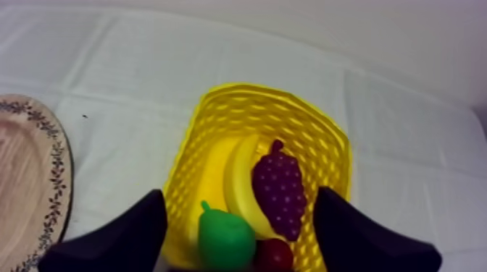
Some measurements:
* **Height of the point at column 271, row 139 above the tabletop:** 0.8 in
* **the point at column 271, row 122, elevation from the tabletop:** 1.9 in
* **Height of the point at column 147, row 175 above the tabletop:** 0.0 in
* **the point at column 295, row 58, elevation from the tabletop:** 0.0 in
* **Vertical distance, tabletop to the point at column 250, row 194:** 1.4 in
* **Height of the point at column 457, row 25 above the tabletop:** 6.9 in
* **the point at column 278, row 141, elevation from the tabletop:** 1.2 in
